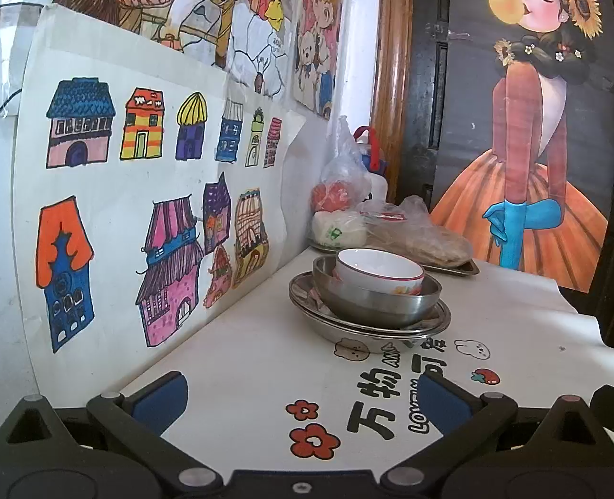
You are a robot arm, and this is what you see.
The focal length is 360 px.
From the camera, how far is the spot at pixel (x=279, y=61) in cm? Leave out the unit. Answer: 38.8
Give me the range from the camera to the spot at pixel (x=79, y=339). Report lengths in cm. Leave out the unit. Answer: 17.5
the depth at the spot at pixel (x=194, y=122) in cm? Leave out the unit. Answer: 25.5
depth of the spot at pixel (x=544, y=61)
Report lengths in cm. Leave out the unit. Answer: 77.3
